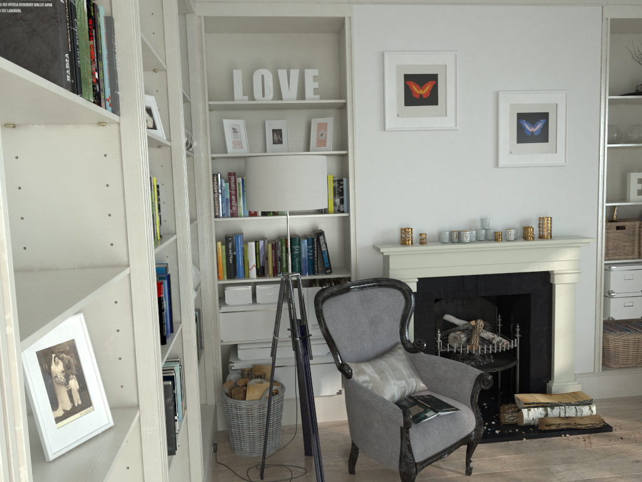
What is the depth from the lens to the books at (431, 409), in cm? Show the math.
Edges: (395, 403), (459, 409)
Physical span across the line of sight ≈ 33.4 cm
Apparent span = sqrt((459 - 395)^2 + (409 - 403)^2) = 64 px
Focal length ≈ 560 px
Depth = focal length * physical span / apparent span = 560 * 33.4 / 64 = 292.2 cm
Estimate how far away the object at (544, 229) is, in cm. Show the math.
Edges: (545, 216), (545, 239)
Physical span across the line of sight ≈ 14.9 cm
Apparent span = 239 - 216 = 23 px
Depth = focal length * physical span / apparent span = 560 * 14.9 / 23 = 362.8 cm
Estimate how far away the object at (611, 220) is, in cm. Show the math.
Edges: (618, 206), (605, 257)
Physical span across the line of sight ≈ 39.6 cm
Apparent span = sqrt((618 - 605)^2 + (257 - 206)^2) = 53 px
Depth = focal length * physical span / apparent span = 560 * 39.6 / 53 = 418.4 cm
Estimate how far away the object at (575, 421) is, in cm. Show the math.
Edges: (538, 424), (604, 421)
Physical span across the line of sight ≈ 41.5 cm
Apparent span = sqrt((604 - 538)^2 + (424 - 421)^2) = 66 px
Depth = focal length * physical span / apparent span = 560 * 41.5 / 66 = 352.1 cm
